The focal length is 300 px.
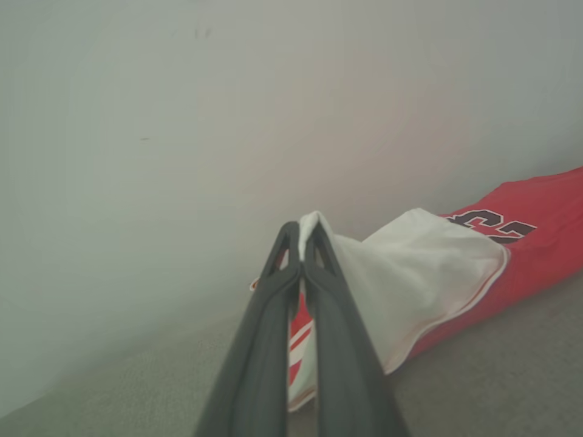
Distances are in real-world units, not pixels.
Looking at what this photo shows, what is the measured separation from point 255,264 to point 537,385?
38.8 cm

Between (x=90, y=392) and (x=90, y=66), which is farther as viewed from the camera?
(x=90, y=66)

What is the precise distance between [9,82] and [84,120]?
0.079 meters

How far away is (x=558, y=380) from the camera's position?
164 mm

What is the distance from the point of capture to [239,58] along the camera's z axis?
0.355 metres

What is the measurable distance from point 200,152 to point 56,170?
17.3 centimetres

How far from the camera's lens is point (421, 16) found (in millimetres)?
370

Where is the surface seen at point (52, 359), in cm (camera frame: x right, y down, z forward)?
(-39.6, 23.5, 51.0)

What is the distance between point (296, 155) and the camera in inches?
16.69

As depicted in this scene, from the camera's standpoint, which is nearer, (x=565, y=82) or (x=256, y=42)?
(x=256, y=42)

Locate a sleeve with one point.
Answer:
(422, 267)

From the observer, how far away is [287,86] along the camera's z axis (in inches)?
14.93

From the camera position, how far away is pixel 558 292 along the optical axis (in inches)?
8.37

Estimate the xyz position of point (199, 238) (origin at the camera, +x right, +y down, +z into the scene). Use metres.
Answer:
(-0.136, 0.028, 0.454)

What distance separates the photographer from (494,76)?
0.428 meters

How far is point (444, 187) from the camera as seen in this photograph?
500 mm

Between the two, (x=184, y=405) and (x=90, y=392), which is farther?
(x=90, y=392)

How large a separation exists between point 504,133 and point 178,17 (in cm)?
52.4
